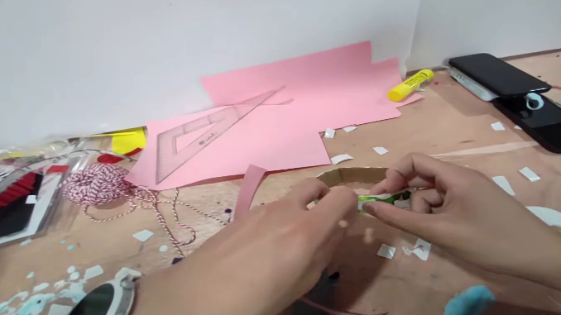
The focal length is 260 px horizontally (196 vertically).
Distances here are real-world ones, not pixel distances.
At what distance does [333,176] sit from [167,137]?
1.005 feet

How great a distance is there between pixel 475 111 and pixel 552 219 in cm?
23.4

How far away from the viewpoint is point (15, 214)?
0.413m

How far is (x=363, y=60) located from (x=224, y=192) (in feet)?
1.237

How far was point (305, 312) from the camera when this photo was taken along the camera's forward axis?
24.5 centimetres

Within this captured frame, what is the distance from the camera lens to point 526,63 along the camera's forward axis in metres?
0.462

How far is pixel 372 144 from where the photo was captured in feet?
1.253

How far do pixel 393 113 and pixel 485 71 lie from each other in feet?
0.577

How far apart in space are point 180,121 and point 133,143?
94mm

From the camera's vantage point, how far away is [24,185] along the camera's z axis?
42.3 cm

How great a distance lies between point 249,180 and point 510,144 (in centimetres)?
37.3

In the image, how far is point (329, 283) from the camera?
0.262 m

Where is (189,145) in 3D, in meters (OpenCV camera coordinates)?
(-0.144, -0.027, 0.425)

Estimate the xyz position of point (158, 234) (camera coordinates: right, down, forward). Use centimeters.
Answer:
(-14.9, 12.4, 33.7)

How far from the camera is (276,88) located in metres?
0.452

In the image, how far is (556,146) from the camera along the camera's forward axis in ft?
1.069

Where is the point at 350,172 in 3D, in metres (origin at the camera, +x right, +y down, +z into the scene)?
(0.087, 0.025, 0.314)

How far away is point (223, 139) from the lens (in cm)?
41.8
